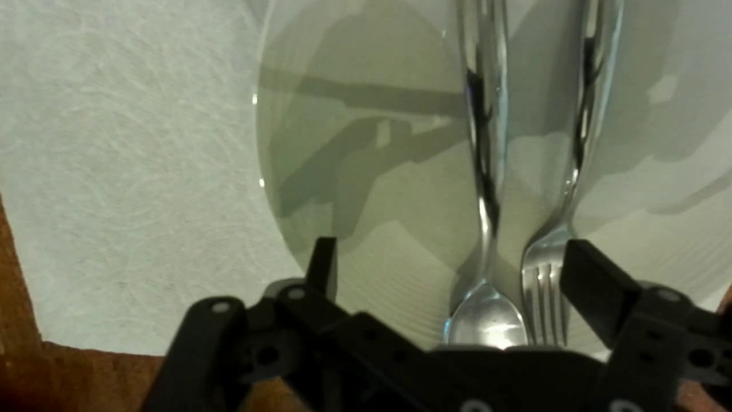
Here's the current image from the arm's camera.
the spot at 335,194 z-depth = 17 centimetres
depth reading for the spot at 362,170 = 17 centimetres
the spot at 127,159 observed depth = 17 centimetres
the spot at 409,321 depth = 19 centimetres
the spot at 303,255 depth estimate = 16 centimetres
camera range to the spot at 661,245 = 18 centimetres
